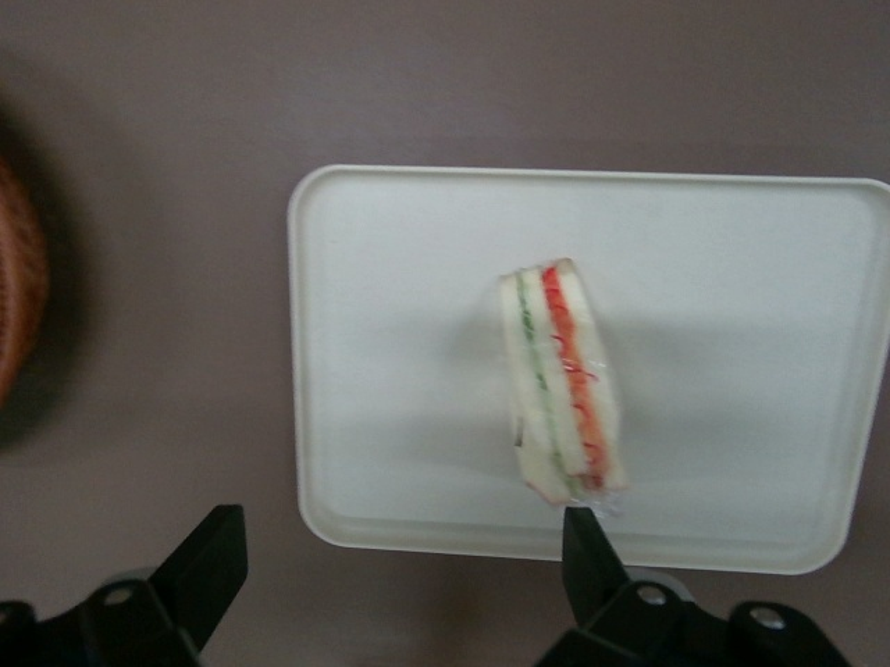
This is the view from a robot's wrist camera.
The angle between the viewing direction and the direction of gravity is 13°.
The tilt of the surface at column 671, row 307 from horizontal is 0°.
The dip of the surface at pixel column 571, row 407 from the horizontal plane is 17°.
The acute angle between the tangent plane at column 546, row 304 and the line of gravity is 50°.
